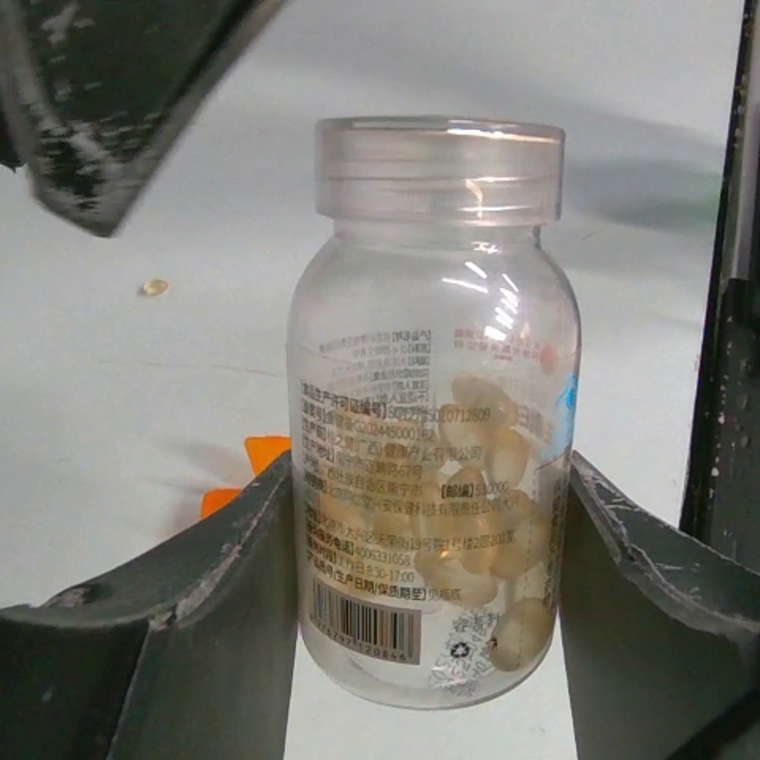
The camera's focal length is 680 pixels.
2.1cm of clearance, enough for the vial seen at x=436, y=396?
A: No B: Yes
A

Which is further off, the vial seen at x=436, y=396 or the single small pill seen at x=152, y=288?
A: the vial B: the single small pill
B

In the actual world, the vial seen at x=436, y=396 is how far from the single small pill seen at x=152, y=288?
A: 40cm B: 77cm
A

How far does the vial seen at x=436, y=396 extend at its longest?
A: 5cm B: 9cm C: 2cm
B

